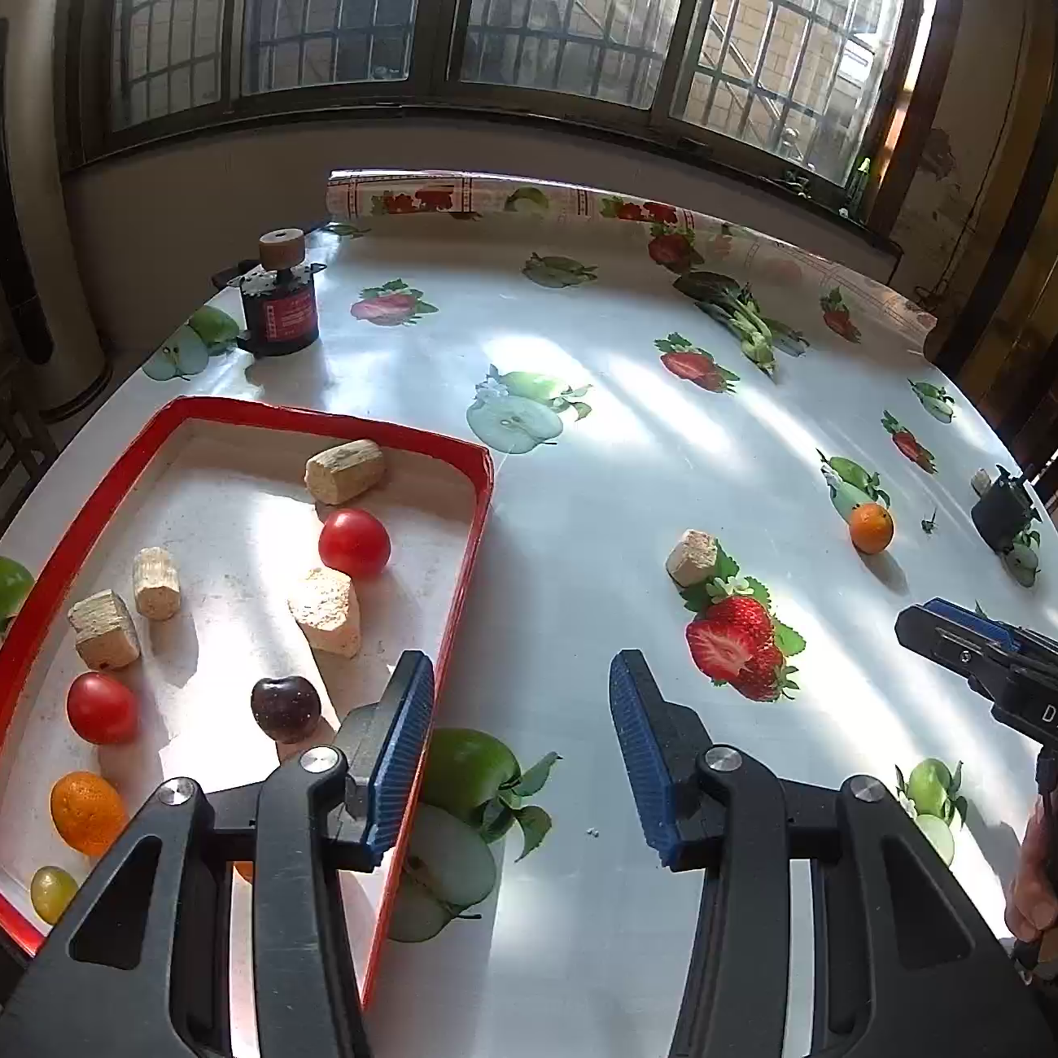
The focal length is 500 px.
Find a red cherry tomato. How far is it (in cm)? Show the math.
Location: (352, 538)
Edges: (322, 528), (388, 557)
Apparent size = sqrt((388 - 322)**2 + (557 - 528)**2) = 72 px
True size ~ 3.2 cm
Distance from the camera = focal length * true size / apparent size = 500 * 3.2 / 72 = 22.2 cm
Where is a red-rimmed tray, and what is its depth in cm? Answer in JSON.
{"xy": [208, 479], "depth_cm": 24.8}
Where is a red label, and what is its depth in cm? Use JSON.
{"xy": [290, 317], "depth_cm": 31.6}
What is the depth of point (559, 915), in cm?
15.0
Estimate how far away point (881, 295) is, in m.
0.535
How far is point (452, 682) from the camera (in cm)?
20.6
